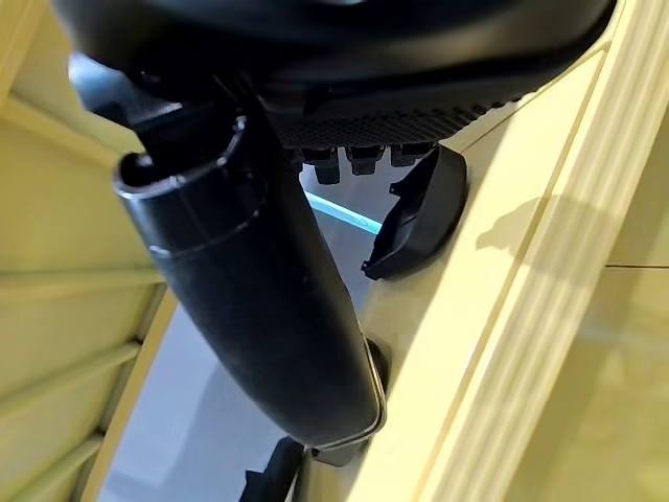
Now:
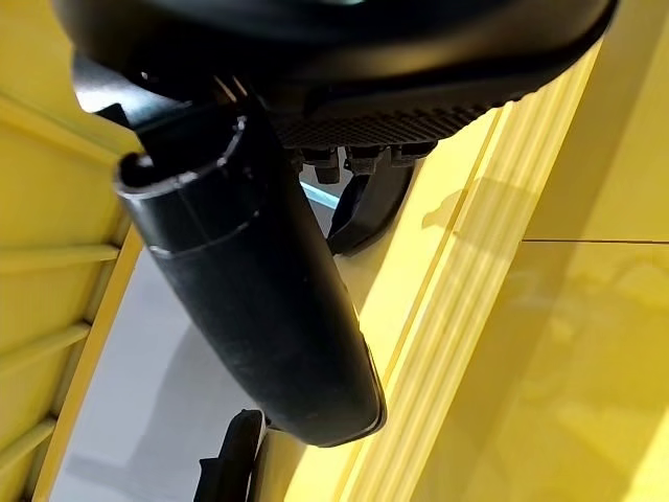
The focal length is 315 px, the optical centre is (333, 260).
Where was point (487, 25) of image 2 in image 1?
on the gripper
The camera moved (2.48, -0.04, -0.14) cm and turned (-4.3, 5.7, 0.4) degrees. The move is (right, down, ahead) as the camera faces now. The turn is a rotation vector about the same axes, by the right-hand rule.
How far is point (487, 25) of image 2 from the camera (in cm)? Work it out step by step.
Same point in image 1: it moves with the camera, so can't triangulate
Estimated depth ≈ 4.8 cm
